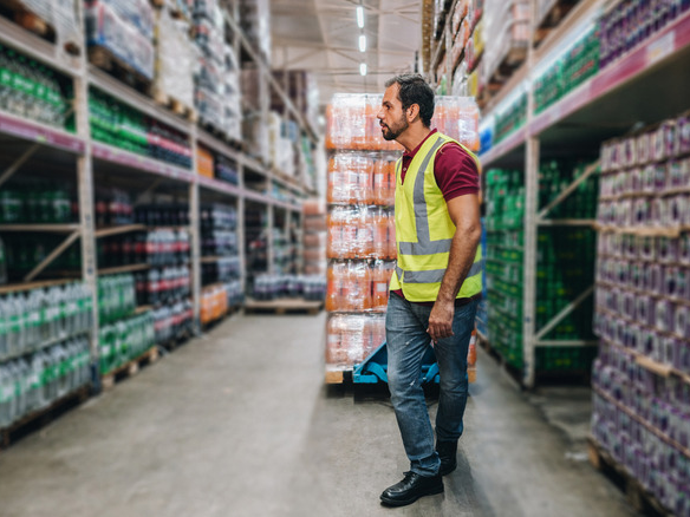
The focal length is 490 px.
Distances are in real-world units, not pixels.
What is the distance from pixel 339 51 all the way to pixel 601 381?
152 inches

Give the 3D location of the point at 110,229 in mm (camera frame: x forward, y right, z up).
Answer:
(5817, -2739, 340)

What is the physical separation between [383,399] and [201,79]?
841 cm

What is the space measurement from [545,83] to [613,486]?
3.91 m

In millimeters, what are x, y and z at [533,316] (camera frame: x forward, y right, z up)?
(5502, 2159, -668)

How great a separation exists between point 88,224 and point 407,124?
5.41 m

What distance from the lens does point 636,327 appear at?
10.9 ft

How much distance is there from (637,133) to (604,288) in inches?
48.2

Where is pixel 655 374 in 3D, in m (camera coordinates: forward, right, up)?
(3.15, 2.05, -0.77)

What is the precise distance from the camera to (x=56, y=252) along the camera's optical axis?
16.2 ft

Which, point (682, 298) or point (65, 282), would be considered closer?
point (682, 298)

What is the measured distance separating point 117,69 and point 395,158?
658 centimetres

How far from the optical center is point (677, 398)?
2.93 m

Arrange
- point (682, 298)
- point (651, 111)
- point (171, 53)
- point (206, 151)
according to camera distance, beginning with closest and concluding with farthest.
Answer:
point (682, 298) < point (651, 111) < point (171, 53) < point (206, 151)

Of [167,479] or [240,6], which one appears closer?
[167,479]

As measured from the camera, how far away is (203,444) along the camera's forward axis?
4192 mm

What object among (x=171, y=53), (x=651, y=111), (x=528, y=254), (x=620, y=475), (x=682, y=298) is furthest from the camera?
(x=171, y=53)

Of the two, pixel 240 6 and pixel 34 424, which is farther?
pixel 240 6

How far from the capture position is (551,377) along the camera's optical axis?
5921 mm

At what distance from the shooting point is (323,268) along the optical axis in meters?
15.1

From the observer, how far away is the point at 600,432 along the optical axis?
3.75m

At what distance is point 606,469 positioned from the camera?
372 cm

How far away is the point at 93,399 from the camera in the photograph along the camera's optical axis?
17.5 feet
